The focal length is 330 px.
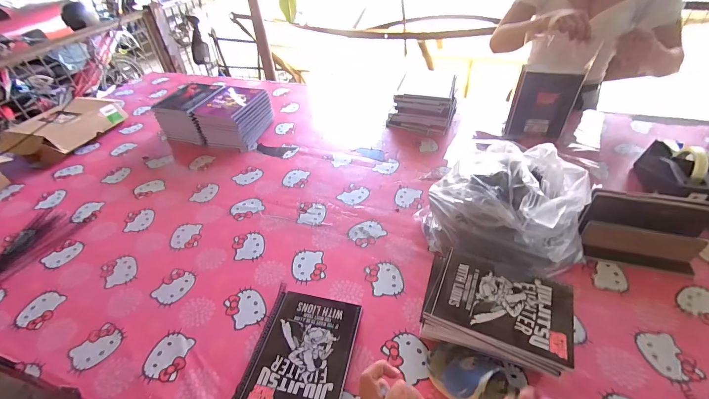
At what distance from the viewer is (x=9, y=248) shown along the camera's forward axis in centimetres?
78.1

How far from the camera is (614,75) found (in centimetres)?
113.3

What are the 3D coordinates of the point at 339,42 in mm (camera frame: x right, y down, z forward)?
(-86, -922, 1926)

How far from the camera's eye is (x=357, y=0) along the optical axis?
6.922 ft

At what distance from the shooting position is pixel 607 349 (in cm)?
54.6

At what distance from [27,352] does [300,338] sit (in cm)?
50.2

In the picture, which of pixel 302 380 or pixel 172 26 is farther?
pixel 172 26

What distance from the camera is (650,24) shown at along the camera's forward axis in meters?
0.99

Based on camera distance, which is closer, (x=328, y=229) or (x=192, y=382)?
(x=192, y=382)

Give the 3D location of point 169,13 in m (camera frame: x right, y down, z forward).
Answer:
(-0.987, -0.992, 1.753)

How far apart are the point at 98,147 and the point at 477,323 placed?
1.29 metres

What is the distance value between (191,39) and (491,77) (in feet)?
5.50

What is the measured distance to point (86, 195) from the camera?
920 millimetres

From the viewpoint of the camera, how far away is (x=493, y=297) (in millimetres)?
533

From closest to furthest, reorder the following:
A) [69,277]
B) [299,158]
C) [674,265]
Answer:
[674,265]
[69,277]
[299,158]

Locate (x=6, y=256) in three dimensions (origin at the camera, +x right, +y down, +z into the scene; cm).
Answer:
(-81.6, 13.3, 76.8)

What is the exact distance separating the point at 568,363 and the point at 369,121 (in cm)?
94.8

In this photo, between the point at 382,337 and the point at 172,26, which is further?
the point at 172,26

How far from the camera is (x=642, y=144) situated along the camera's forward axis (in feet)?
3.14

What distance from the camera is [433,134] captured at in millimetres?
1081

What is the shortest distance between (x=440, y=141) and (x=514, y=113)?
232mm

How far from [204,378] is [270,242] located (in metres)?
0.30

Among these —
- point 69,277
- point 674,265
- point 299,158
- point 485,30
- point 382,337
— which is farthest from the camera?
point 485,30
